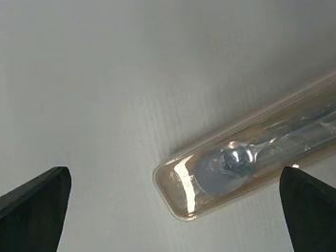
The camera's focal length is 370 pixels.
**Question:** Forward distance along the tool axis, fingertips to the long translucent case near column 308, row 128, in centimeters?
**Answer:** 8.2

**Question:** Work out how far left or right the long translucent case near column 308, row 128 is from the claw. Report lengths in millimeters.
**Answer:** 91 to the right

